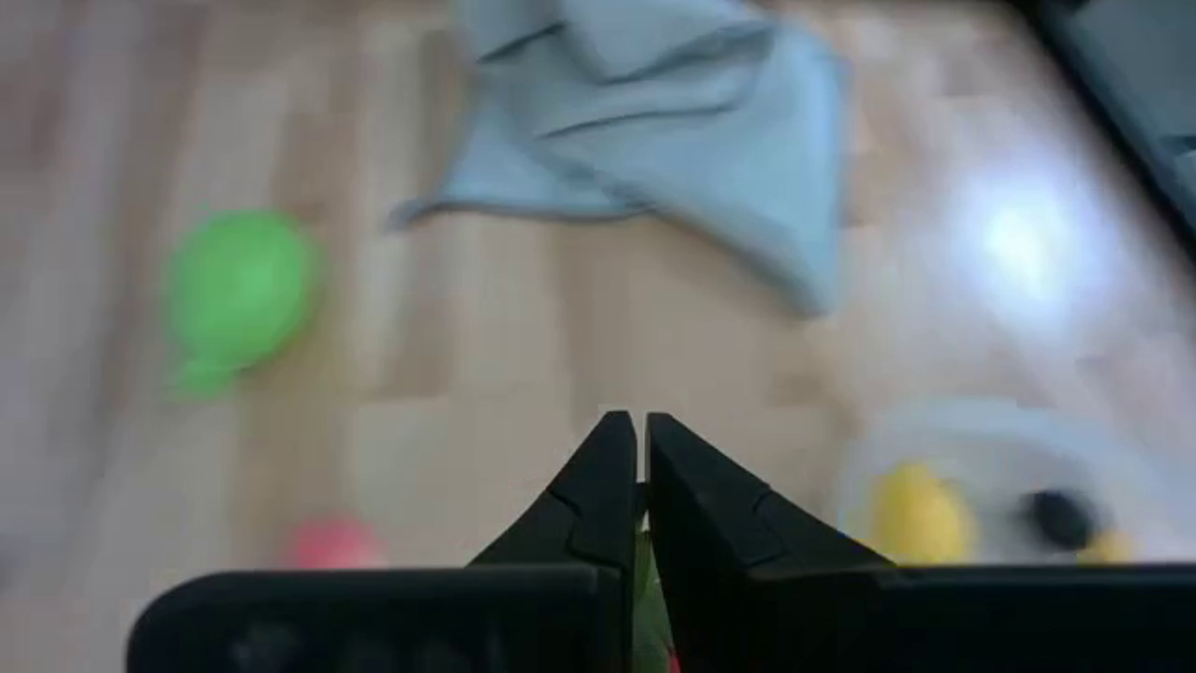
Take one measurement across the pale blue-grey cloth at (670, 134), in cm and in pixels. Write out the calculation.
Actual size ~ 20.2 cm
Edges: (477, 92), (842, 172)
Apparent size = sqrt((842 - 477)**2 + (172 - 92)**2) = 374 px
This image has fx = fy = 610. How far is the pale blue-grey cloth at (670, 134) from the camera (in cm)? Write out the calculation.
Depth = focal length * actual size / apparent size = 610 * 20.2 / 374 = 32.9 cm
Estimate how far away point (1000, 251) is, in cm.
32.8
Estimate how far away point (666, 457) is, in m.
0.09
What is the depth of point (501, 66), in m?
0.34
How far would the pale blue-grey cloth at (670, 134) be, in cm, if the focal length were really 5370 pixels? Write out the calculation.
Depth = focal length * actual size / apparent size = 5370 * 20.2 / 374 = 290.0 cm
